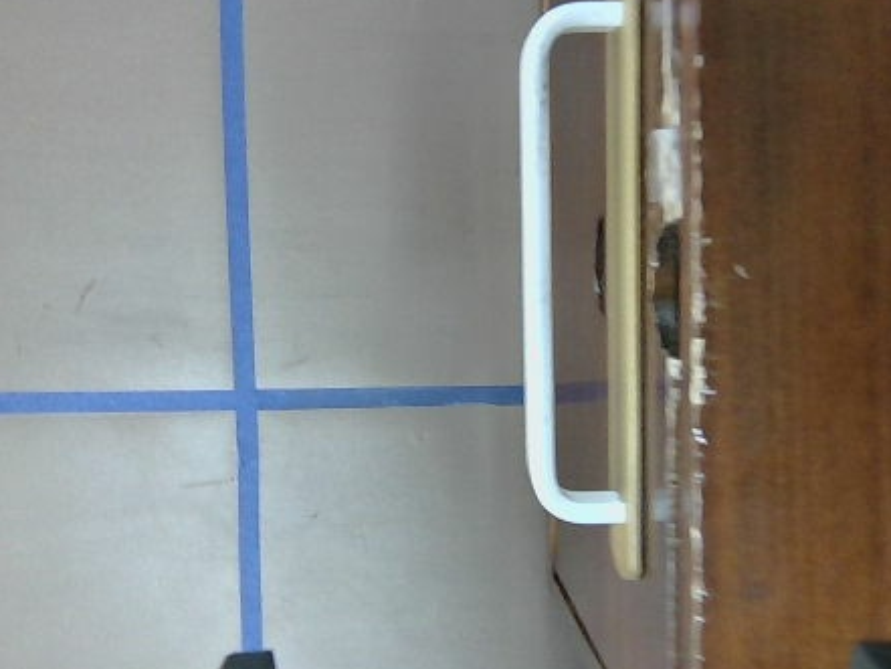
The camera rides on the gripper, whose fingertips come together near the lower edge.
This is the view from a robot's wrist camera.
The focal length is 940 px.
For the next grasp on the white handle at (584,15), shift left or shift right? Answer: right
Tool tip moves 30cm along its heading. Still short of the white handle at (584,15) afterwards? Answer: No
